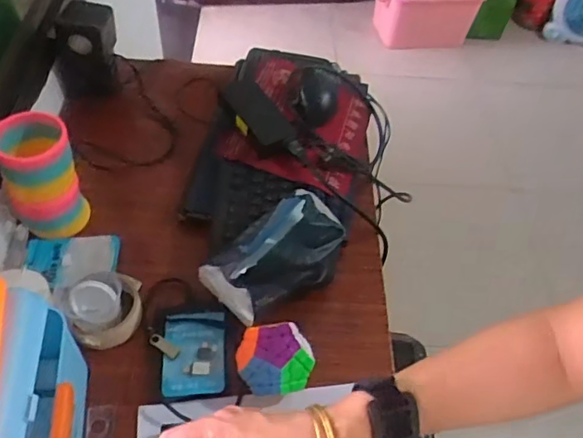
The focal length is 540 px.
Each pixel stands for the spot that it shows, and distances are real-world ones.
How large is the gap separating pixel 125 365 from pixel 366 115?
1.792ft

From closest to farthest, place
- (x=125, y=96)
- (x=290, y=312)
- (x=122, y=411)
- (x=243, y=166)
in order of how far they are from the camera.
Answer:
1. (x=122, y=411)
2. (x=290, y=312)
3. (x=243, y=166)
4. (x=125, y=96)

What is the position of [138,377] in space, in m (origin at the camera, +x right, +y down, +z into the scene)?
(-0.174, 0.181, 0.610)

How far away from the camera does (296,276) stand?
2.023 feet

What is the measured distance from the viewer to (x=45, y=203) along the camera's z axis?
0.669 metres

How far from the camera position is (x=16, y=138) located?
68.8 cm

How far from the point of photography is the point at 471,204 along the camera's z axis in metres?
1.986

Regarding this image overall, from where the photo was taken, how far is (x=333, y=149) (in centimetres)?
77.0

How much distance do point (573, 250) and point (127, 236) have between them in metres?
1.718

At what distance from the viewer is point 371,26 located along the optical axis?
2754 millimetres

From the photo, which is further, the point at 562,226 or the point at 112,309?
the point at 562,226

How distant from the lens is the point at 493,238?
194.4 cm

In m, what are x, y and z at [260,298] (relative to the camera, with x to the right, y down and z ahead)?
(-0.035, 0.089, 0.602)

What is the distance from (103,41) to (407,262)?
52.23 inches

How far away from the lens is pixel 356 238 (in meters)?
0.759

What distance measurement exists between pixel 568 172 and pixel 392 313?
97.6 cm

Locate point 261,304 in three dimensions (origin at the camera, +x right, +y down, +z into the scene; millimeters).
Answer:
(-34, 96, 605)

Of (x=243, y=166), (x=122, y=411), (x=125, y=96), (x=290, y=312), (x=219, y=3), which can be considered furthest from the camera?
(x=219, y=3)

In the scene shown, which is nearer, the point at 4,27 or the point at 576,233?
the point at 4,27

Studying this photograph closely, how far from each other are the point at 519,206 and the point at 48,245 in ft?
5.928

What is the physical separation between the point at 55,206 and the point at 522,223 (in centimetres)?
174.7

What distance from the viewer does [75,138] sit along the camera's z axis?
817 mm

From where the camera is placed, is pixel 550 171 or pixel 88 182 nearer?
pixel 88 182
